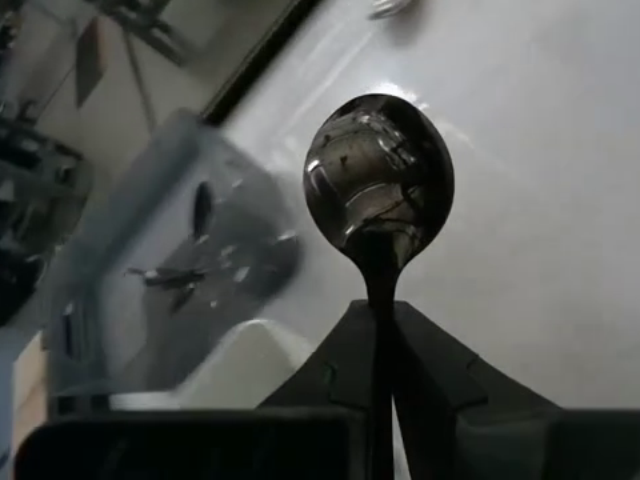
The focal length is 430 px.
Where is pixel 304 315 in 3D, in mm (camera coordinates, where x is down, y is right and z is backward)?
(51, -10, -292)

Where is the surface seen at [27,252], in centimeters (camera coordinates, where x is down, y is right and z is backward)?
(9.4, -214.9, -326.5)

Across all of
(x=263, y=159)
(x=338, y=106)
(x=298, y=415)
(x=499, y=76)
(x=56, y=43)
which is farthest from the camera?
(x=56, y=43)

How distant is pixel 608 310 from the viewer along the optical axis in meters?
0.179

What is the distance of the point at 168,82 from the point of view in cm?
287.4

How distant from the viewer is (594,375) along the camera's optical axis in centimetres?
17.5

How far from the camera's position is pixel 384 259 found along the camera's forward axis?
0.099m

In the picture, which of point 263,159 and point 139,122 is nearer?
point 263,159

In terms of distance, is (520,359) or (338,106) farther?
(338,106)

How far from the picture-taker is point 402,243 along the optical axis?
98mm

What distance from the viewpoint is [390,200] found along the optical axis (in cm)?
9.8

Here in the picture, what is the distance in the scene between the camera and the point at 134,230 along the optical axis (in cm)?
40.1

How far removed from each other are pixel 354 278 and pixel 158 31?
3.363 m

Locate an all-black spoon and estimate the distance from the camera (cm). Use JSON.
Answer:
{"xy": [378, 168], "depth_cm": 9.9}

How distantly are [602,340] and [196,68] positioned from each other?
286.3 centimetres

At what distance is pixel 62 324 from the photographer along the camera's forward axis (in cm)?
35.9

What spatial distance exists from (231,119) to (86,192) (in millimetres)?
3078
